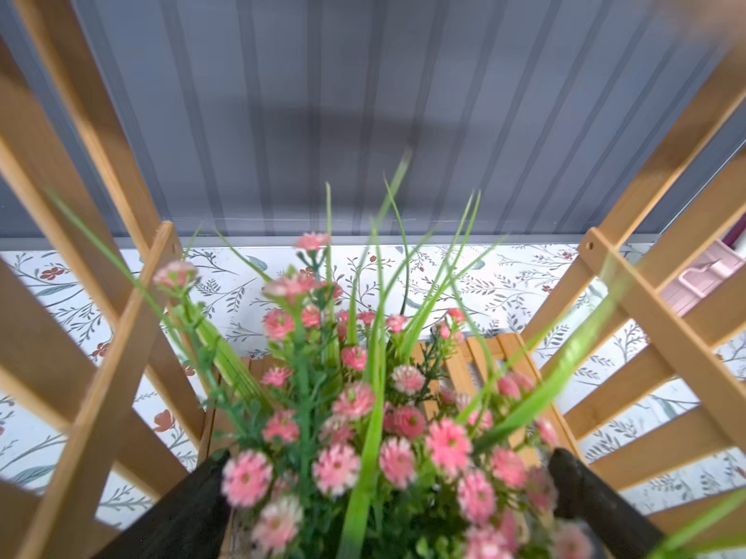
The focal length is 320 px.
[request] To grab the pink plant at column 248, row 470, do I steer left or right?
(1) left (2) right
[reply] 1
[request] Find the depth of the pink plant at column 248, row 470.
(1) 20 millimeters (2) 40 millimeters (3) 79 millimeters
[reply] 3
